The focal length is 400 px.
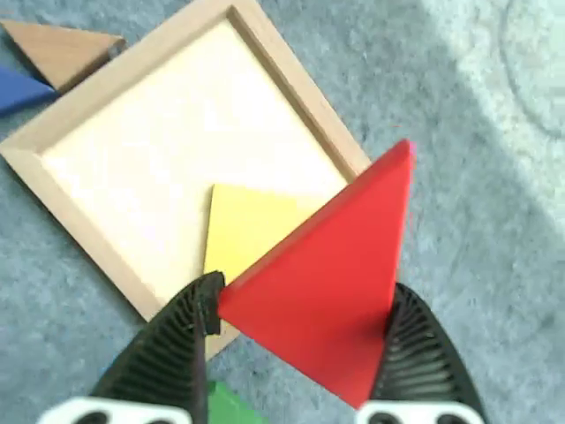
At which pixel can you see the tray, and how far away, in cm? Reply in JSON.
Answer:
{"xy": [300, 89], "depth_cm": 17.8}

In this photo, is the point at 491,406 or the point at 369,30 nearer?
the point at 369,30

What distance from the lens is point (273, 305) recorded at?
0.11 metres

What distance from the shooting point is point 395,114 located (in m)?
0.19

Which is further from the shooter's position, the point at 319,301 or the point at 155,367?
the point at 319,301

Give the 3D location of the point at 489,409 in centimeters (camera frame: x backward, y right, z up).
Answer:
(-21.0, 10.3, -10.4)

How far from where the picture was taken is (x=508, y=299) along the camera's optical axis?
0.21m

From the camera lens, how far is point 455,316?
0.20 metres

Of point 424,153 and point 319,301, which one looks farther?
point 424,153

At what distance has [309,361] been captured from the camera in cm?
11.6

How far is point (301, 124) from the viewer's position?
0.18 m

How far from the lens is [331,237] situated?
101 mm

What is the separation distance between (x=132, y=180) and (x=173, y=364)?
0.11 metres

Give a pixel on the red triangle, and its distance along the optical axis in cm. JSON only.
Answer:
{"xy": [335, 264], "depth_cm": 10.4}

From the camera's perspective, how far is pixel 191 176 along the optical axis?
0.18 metres

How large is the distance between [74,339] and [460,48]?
223 millimetres

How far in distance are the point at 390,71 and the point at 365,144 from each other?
3.6cm

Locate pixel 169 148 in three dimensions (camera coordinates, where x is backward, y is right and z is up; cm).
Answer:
(-17.5, -5.4, 2.8)

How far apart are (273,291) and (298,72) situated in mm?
108
